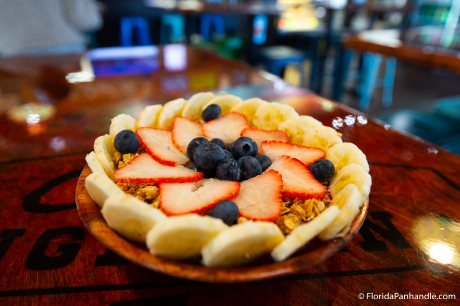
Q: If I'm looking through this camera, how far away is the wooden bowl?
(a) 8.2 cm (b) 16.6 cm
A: b
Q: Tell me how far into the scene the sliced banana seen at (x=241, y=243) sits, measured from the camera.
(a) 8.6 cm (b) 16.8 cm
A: b
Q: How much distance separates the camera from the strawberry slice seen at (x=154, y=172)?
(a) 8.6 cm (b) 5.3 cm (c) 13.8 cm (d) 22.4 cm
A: d
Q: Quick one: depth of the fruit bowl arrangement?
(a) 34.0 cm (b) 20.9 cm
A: b
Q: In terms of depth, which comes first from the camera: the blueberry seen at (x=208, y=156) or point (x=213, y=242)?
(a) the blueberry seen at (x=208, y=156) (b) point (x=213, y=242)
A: b
